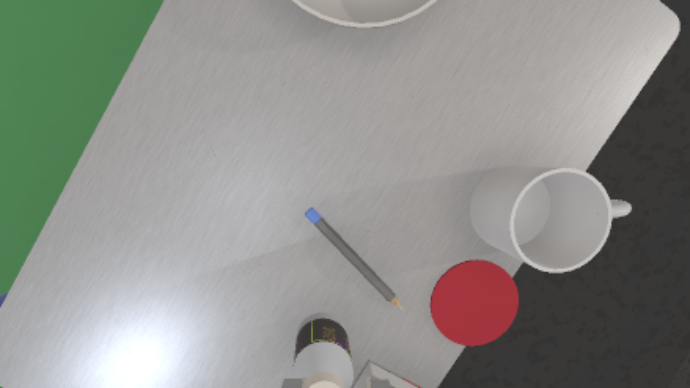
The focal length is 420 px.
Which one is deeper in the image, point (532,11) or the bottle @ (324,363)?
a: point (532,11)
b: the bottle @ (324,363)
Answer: a
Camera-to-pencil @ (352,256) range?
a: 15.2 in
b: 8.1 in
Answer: a
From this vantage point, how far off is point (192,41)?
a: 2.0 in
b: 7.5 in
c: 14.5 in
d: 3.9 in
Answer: c
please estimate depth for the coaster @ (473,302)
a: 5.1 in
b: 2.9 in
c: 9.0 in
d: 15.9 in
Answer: d
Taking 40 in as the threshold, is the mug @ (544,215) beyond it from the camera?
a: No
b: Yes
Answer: a
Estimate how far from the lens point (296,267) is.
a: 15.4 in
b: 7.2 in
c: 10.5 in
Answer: a
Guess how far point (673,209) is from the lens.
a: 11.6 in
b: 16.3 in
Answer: b
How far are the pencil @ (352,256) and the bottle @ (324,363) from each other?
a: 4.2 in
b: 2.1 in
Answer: a
